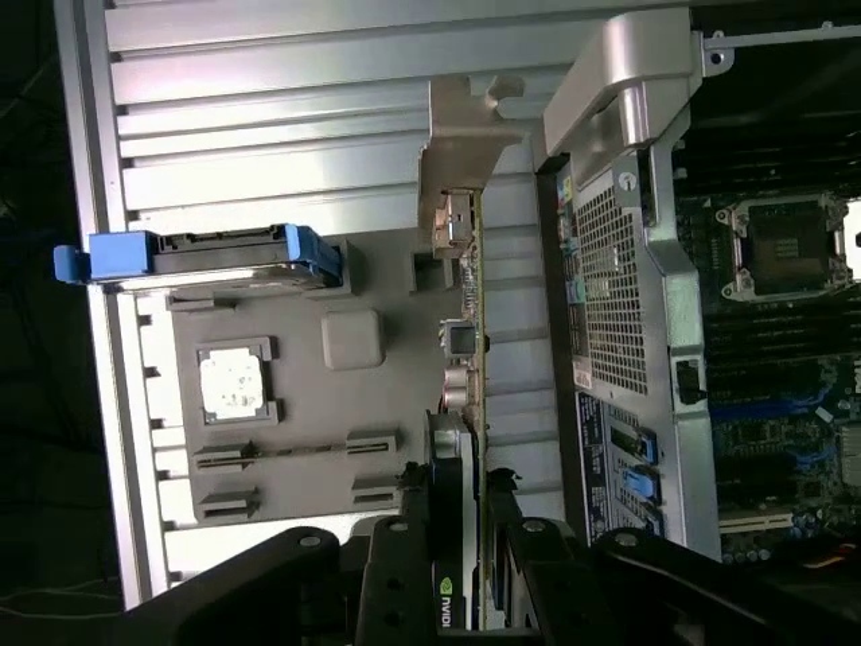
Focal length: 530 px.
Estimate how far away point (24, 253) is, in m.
1.239
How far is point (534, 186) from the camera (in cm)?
39.9
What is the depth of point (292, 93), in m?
0.399
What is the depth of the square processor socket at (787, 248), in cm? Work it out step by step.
Real span ≈ 8.1 cm
Opposite edges: (733, 252), (843, 244)
Span in the image = √((843 − 733)² + (252 − 244)²) = 110 px
Depth = focal length × real span / span in the image = 530 × 8.1 / 110 = 39.0 cm
